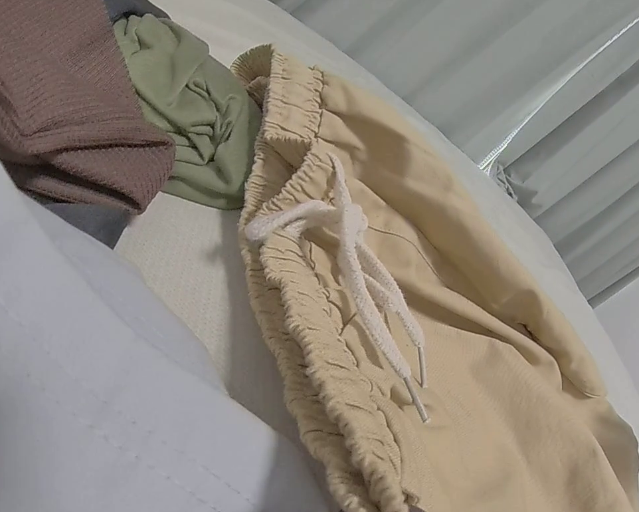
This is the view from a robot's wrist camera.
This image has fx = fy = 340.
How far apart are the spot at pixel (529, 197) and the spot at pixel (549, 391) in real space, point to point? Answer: 1427 millimetres
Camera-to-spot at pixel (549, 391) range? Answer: 185 millimetres
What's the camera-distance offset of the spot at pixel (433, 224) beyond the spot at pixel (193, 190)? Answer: 28 millimetres
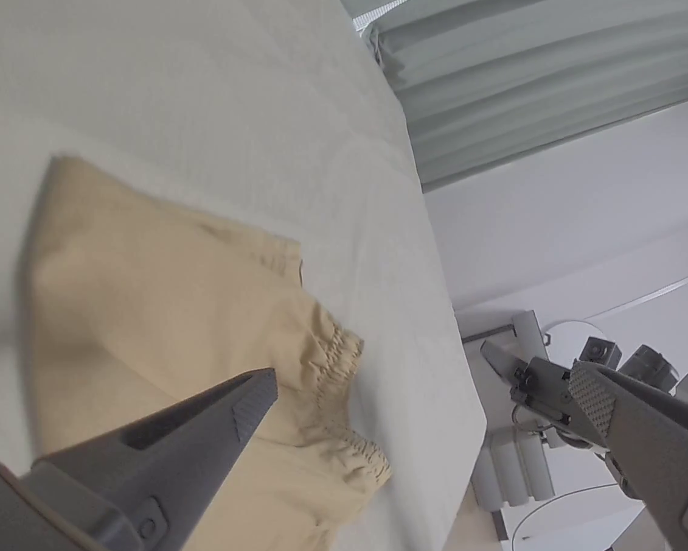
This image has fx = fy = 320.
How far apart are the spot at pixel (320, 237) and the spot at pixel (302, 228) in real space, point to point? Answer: 35 millimetres
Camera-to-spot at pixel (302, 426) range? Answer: 242 millimetres
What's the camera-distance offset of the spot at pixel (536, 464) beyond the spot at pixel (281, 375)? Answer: 1617 millimetres
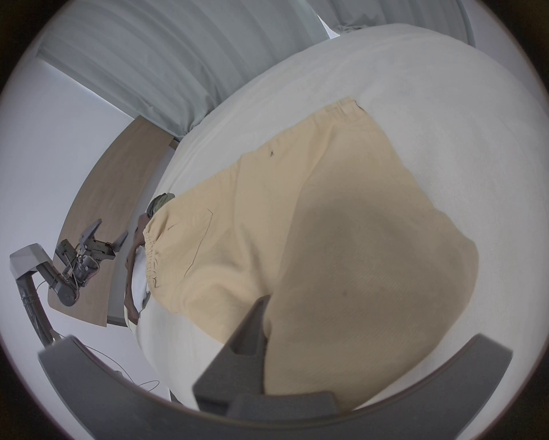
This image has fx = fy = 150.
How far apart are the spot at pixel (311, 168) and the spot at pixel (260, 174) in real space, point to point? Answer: 65 millimetres
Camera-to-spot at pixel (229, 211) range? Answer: 193 millimetres
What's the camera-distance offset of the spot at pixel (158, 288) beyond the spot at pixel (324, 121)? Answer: 44 millimetres
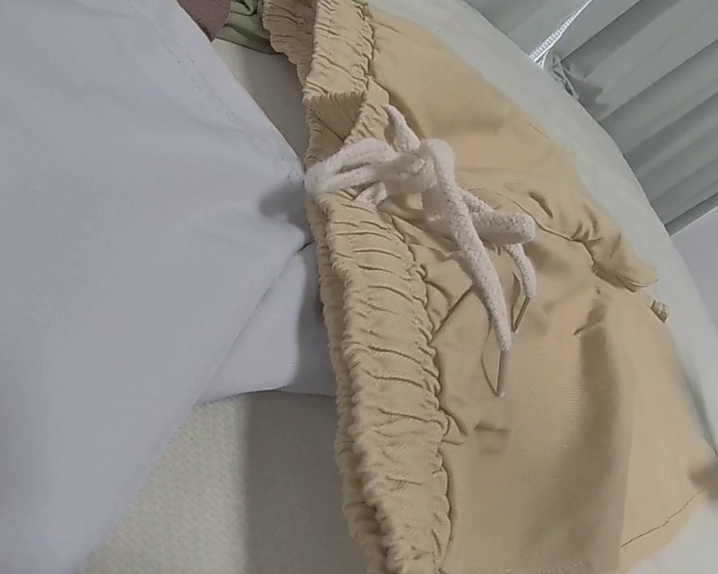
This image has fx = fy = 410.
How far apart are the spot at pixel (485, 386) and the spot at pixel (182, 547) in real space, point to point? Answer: 98 millimetres
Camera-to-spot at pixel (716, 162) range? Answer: 1453 millimetres
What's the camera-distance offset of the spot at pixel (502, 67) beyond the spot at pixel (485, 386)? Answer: 513 millimetres
